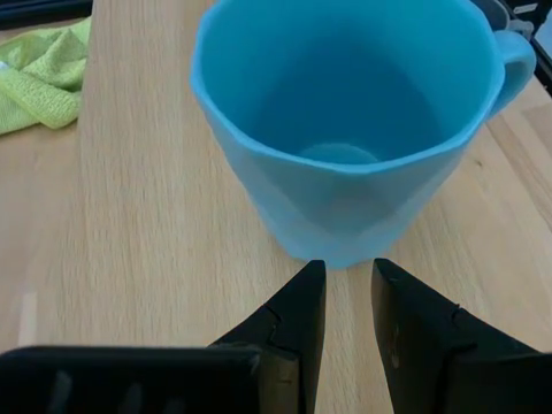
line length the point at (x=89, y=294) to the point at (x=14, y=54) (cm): 39.0
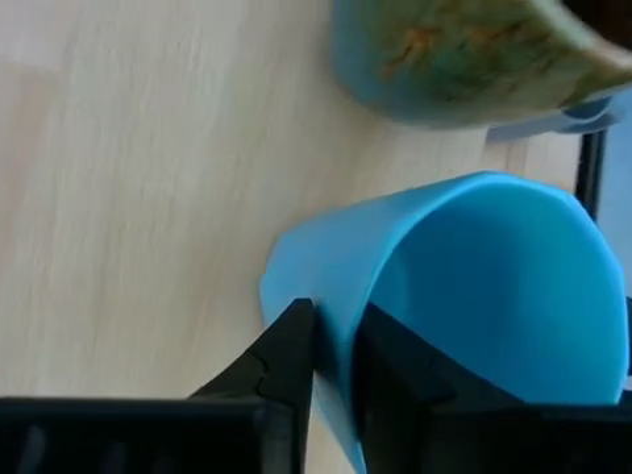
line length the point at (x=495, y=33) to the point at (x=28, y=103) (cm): 15.7
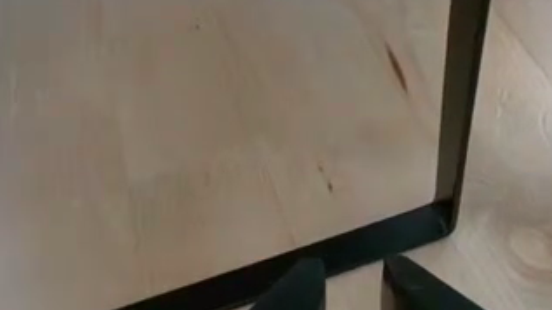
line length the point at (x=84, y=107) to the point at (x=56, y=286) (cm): 7.2
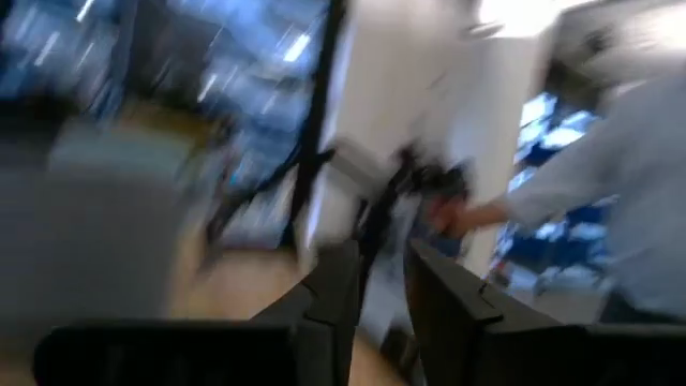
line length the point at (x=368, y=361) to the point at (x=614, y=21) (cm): 362.8
